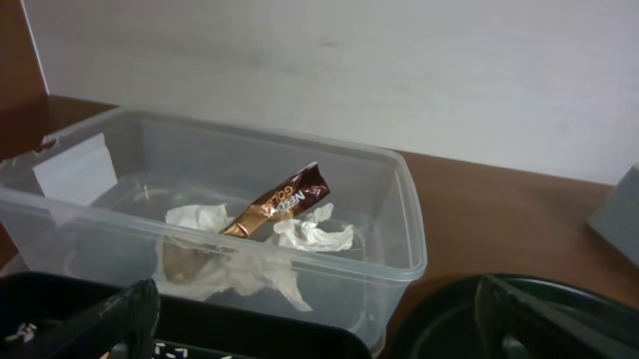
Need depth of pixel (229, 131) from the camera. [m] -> ~0.366 m
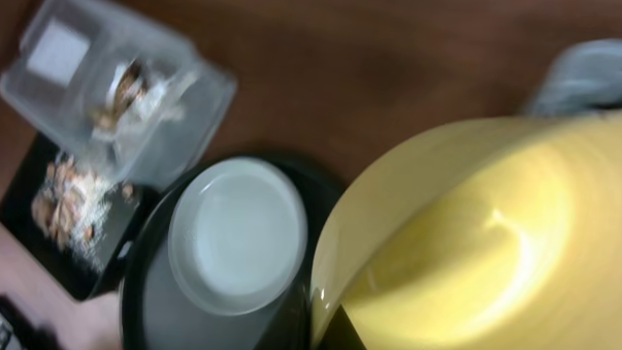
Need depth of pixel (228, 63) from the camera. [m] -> ~0.495 m
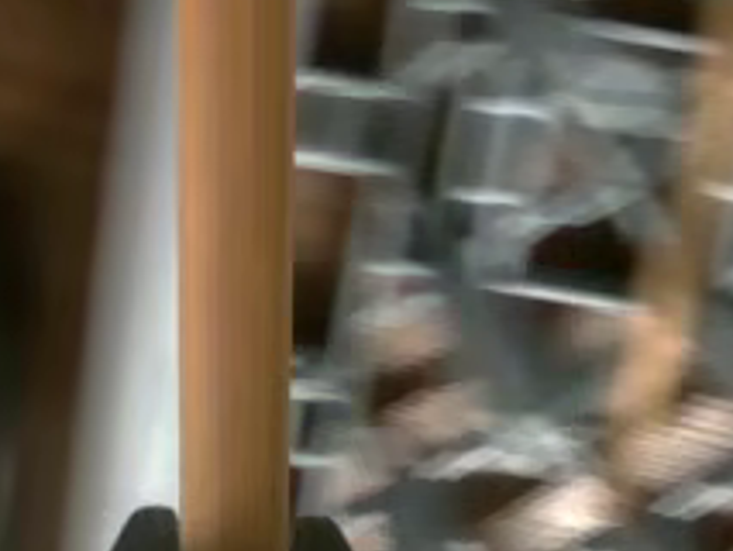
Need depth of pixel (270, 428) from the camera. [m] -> ~0.082 m
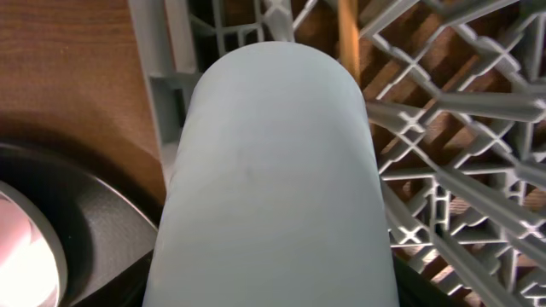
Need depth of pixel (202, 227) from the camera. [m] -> ~0.067 m
